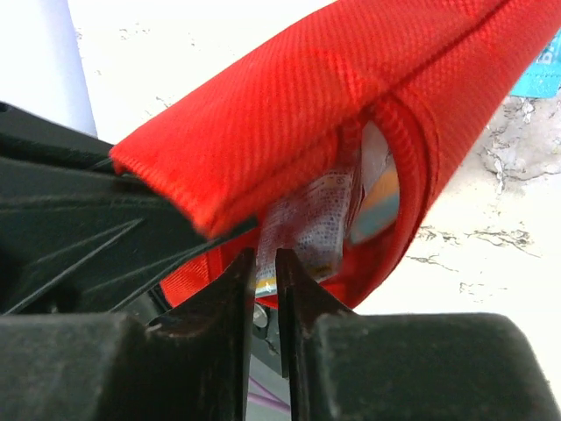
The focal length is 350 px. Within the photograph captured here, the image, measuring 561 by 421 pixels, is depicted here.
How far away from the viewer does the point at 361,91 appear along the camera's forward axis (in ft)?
0.27

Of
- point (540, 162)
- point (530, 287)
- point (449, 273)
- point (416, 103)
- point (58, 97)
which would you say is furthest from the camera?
point (58, 97)

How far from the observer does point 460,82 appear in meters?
0.09

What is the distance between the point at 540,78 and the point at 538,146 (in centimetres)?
3.3

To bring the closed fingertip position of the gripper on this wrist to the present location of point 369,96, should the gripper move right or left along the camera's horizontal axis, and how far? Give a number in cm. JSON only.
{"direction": "right", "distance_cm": 2.7}

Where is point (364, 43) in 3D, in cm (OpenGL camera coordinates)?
(2.1, 4.3, -8.8)

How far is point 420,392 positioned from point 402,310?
247 millimetres

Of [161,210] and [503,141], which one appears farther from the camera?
[503,141]

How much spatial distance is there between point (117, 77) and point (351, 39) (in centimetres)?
40.8

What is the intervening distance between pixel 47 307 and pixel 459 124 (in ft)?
0.45

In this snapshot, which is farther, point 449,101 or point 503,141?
point 503,141

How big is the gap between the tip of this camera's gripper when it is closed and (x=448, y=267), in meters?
0.14

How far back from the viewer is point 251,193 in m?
0.07

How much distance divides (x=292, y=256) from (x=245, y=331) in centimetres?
3.4

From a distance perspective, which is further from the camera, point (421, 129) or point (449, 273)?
point (449, 273)

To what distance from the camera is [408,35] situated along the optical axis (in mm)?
88

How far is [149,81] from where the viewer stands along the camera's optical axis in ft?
1.23

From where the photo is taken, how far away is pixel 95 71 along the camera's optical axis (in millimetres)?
447

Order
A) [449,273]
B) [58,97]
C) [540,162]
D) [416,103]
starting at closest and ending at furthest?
[416,103], [540,162], [449,273], [58,97]

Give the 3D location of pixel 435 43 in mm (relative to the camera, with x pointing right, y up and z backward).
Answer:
(40, 44, -88)

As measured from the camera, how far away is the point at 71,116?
50.4cm

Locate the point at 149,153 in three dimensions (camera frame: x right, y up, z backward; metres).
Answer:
(-0.033, 0.014, -0.085)

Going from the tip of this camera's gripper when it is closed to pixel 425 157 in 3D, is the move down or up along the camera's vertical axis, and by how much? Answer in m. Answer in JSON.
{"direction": "up", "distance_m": 0.033}

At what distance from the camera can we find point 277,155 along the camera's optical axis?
0.246ft

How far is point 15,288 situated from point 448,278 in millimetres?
226

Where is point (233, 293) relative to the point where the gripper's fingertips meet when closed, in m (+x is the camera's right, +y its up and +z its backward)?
(-0.006, -0.004, 0.055)

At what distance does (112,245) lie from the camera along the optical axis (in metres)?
0.11
